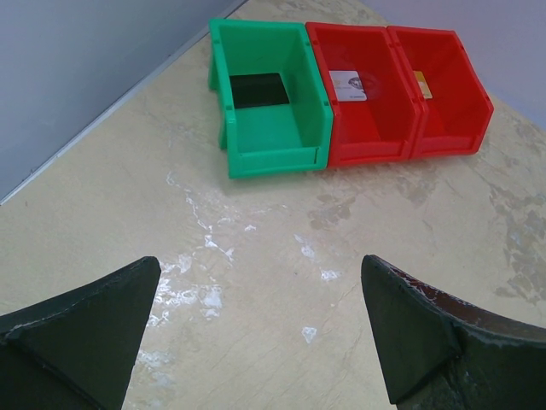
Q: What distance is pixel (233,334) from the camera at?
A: 34.2 centimetres.
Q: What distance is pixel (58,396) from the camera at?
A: 7.9 centimetres.
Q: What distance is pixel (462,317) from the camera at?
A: 8.0 centimetres.
